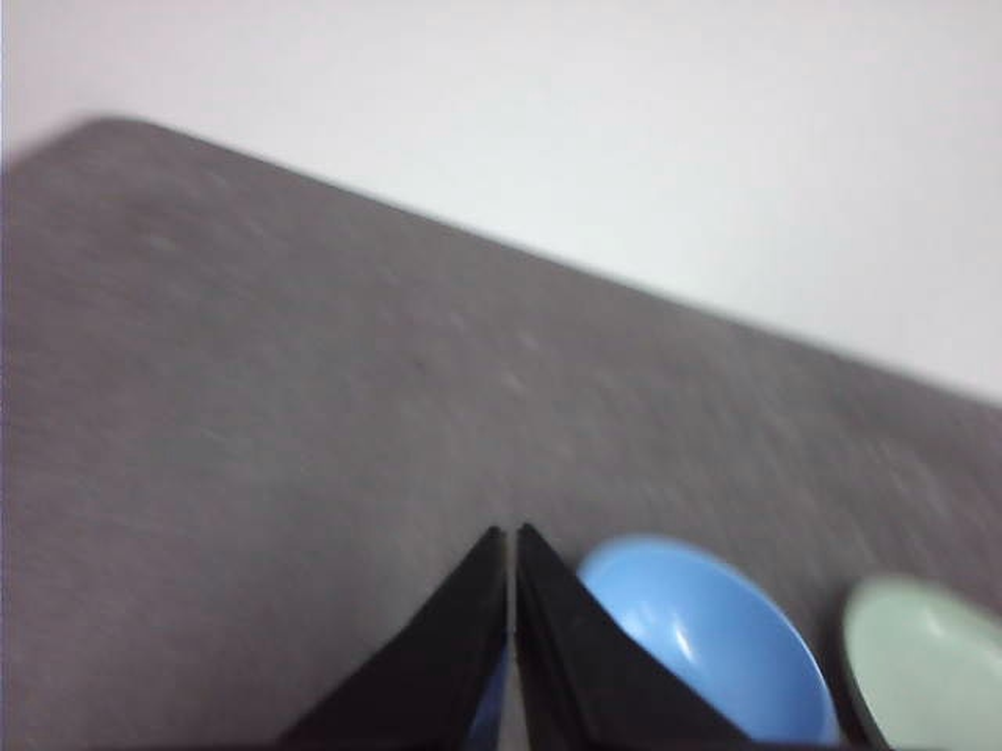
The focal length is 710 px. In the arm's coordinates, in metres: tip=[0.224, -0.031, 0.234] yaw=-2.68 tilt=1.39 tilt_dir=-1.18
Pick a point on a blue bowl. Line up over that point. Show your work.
Blue bowl: at (713, 634)
Spot straight below the gripper: below the image
Offset right in the image ~ 0.182 m
Offset up in the image ~ 0.170 m
Image right, in the arm's axes = (cos(yaw), sin(yaw)) = (cos(-2.68), sin(-2.68)) = (-0.895, -0.445)
Image up, in the arm's axes = (-sin(yaw), cos(yaw)) = (0.445, -0.895)
Move = offset right * image right + offset up * image up = 0.182 * (-0.895, -0.445) + 0.170 * (0.445, -0.895) = (-0.087, -0.233) m
Goal = tip + move = (0.224, -0.031) + (-0.087, -0.233) = (0.137, -0.264) m
Length of the move = sqrt((-0.087)**2 + (-0.233)**2) = 0.249 m
Lined up to begin with (within 0.02 m)? 0.249 >= 0.02, so no
